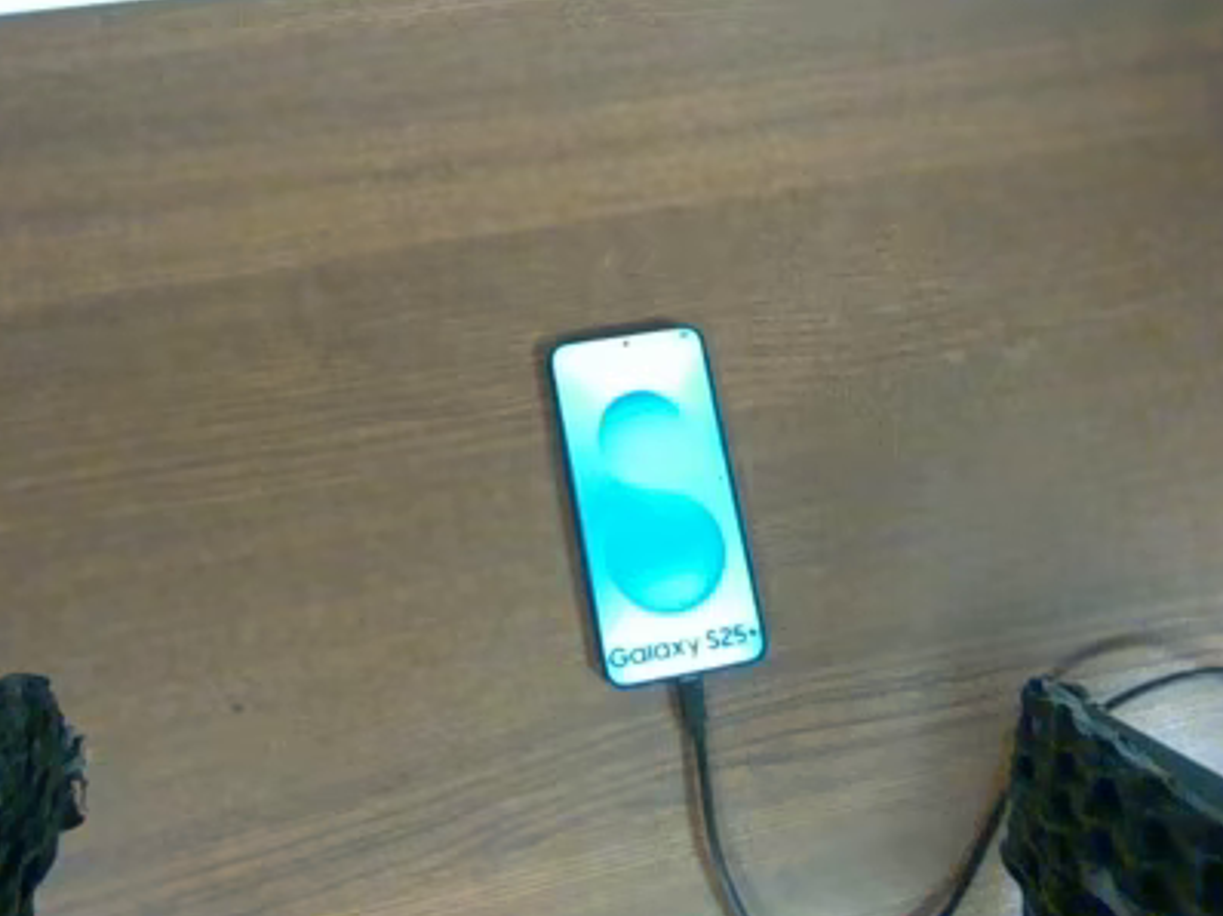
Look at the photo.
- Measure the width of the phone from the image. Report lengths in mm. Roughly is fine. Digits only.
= 75
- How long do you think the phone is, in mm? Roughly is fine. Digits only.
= 157
